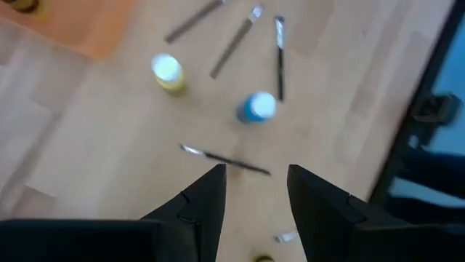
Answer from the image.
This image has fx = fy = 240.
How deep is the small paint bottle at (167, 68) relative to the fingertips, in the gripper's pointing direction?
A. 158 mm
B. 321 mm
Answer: A.
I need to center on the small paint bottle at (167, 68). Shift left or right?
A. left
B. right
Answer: A.
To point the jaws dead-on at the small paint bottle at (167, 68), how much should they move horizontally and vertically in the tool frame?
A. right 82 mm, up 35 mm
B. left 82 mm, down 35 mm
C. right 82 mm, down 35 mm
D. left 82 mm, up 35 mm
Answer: D.
